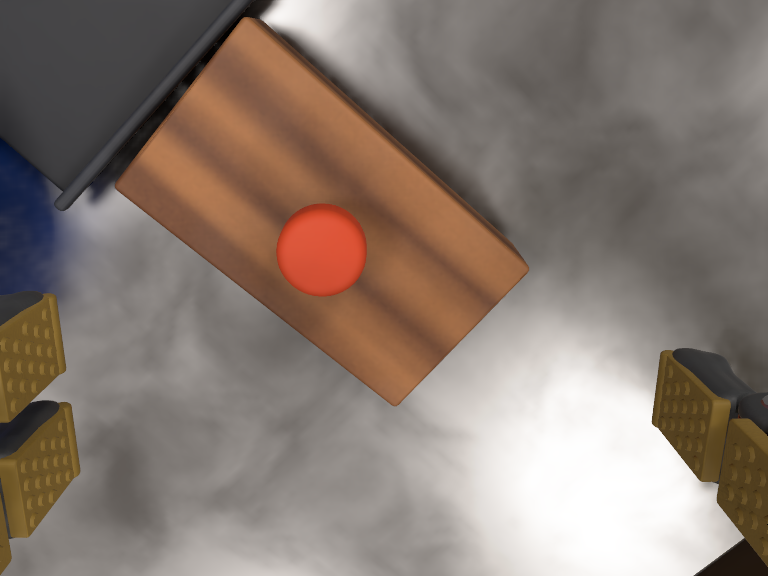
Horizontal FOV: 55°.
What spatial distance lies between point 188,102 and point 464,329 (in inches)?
4.89

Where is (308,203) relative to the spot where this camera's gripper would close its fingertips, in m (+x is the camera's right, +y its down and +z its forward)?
(-0.021, -0.051, 0.086)

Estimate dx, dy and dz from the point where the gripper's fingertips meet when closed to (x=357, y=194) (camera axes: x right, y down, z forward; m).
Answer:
(-0.004, -0.054, 0.086)

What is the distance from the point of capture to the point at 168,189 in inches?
9.90

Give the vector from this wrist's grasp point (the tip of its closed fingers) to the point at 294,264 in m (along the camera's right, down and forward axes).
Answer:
(-0.023, -0.029, 0.058)

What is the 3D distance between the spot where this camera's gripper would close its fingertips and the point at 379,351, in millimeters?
105

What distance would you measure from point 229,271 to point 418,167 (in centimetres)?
7.6

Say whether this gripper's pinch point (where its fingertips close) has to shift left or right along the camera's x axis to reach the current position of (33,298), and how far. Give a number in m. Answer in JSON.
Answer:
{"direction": "left", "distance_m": 0.068}

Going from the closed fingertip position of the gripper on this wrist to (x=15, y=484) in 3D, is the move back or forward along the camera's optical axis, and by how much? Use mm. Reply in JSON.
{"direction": "back", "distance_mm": 23}

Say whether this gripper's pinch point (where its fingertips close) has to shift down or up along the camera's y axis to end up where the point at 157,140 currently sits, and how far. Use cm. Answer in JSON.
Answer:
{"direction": "up", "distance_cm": 7.1}

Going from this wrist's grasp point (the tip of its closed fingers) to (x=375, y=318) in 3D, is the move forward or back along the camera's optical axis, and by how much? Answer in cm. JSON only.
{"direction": "forward", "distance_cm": 10.0}

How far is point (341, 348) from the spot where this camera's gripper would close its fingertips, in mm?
105

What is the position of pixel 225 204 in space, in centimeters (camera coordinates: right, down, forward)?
(-5.5, -2.9, 25.3)

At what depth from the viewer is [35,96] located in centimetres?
26.4

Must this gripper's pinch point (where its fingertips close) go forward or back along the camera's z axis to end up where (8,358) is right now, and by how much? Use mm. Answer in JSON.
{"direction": "back", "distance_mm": 28}

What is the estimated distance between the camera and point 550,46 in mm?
275

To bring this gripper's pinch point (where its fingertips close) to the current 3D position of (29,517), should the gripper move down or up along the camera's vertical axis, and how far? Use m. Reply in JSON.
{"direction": "down", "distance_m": 0.024}

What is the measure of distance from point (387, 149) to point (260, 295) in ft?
0.227

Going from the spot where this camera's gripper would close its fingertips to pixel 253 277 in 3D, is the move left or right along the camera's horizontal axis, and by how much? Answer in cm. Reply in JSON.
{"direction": "left", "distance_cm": 4.2}

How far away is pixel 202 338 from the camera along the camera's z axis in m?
0.310
